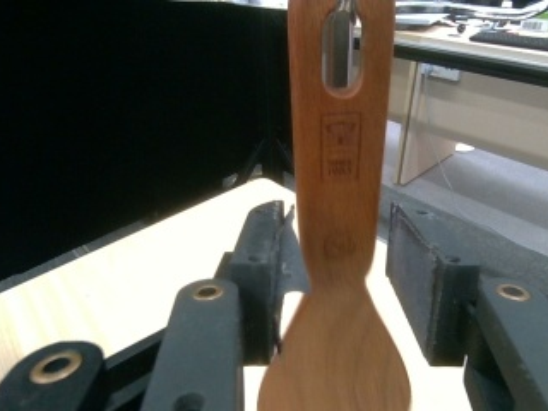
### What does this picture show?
A brown wooden kitchen utensil with a slot in its handle stands upright between the dark jaws of a gripper, above a pale wooden surface.

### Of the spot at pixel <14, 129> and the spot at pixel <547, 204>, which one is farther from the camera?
the spot at pixel <547, 204>

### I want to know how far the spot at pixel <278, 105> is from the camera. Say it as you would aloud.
sixty-one inches

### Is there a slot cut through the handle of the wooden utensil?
Yes, there is a rounded slot near the top of its handle.

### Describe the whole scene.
A wooden utensil with a dark stamped mark on its handle is upright between two dark gripper jaws, with a light wood surface behind it. A large black area fills the left of the background. On the right there is a desk with a keyboard and cables on it, above a grey floor.

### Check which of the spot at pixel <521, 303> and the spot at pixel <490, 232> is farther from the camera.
the spot at pixel <490, 232>

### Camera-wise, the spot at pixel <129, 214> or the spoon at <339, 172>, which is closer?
the spoon at <339, 172>

